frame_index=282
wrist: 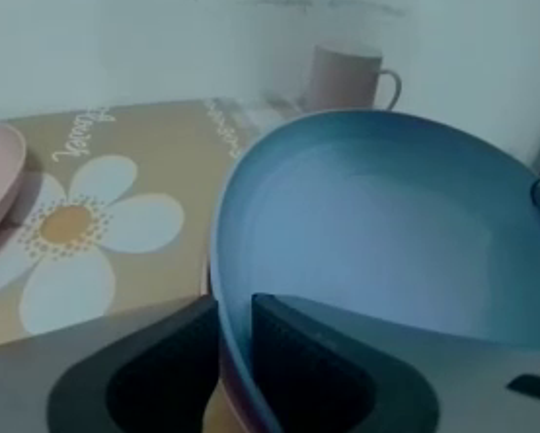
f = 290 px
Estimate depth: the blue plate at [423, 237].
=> 19.2 centimetres
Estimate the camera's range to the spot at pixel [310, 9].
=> 34.7 centimetres
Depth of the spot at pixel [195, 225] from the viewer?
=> 20.9 centimetres
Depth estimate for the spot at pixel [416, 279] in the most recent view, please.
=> 17.3 centimetres
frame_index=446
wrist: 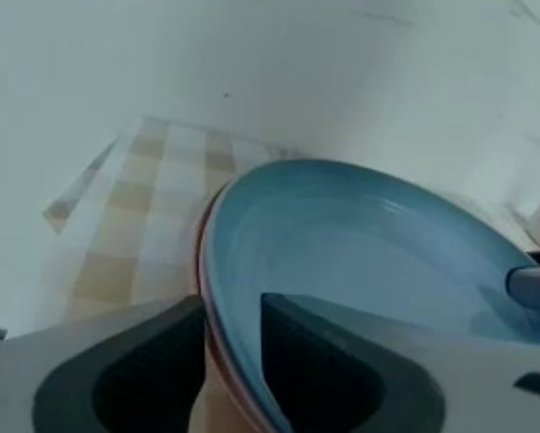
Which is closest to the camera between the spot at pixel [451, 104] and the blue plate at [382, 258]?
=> the blue plate at [382, 258]
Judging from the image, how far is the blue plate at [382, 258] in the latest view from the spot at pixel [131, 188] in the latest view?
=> 18.7 centimetres
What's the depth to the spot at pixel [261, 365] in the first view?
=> 10.2 centimetres
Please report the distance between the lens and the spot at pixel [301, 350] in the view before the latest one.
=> 8.3 centimetres
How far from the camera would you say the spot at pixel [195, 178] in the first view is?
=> 24.7 centimetres
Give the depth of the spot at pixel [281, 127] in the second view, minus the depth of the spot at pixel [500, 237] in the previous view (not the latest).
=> 13.5 centimetres
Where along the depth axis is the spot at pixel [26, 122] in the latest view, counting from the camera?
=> 27.0 centimetres
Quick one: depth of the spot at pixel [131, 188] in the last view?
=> 20.7 centimetres
